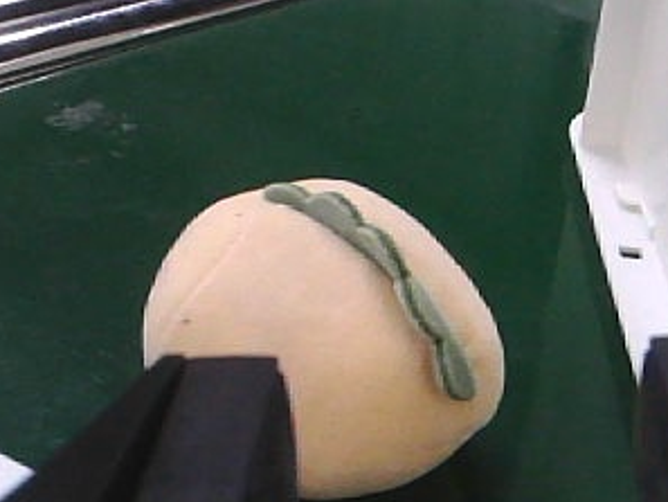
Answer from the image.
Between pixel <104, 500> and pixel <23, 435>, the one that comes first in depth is pixel <104, 500>.
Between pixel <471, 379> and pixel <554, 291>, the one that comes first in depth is pixel <471, 379>.
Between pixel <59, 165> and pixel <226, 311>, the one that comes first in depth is pixel <226, 311>.
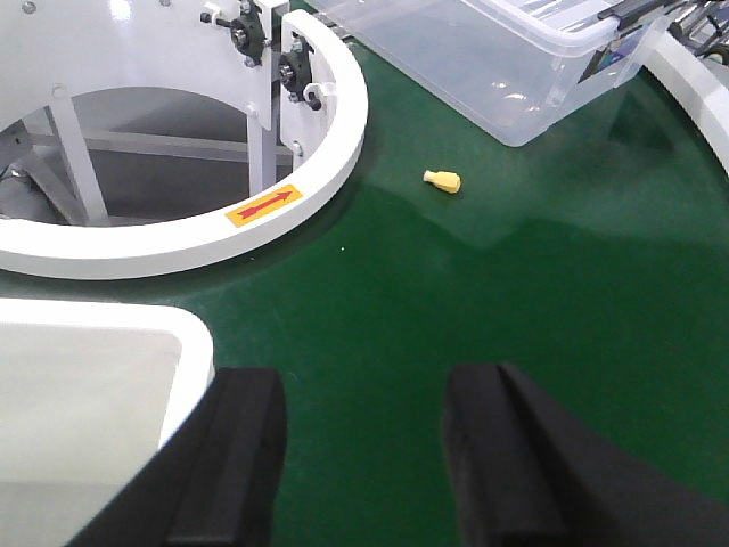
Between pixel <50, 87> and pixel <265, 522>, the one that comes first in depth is pixel <265, 522>.
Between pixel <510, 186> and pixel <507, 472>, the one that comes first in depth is pixel <507, 472>.
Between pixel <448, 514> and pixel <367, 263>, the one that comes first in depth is pixel <448, 514>.
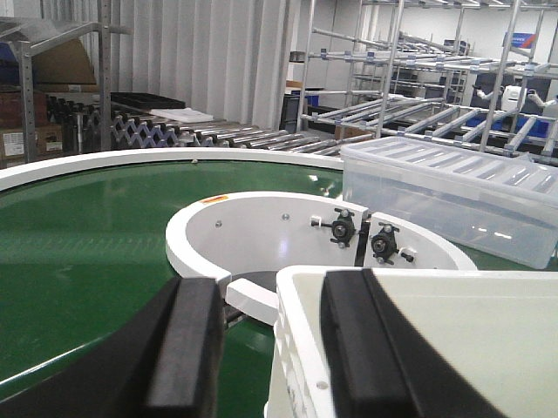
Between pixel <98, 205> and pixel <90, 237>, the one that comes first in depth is pixel <90, 237>.
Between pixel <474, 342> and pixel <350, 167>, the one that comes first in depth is pixel <474, 342>.
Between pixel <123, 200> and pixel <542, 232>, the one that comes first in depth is pixel <542, 232>.
